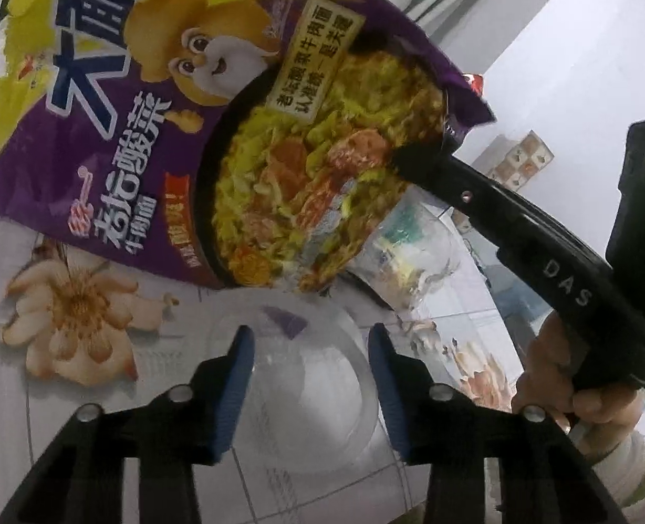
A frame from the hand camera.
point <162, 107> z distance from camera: 0.12 metres
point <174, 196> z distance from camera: 0.15 metres
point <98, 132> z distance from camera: 0.12 metres
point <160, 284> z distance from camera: 0.18 metres
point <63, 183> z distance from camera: 0.13 metres
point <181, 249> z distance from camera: 0.17 metres
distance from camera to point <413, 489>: 0.19 metres
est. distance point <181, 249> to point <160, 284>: 0.03 metres
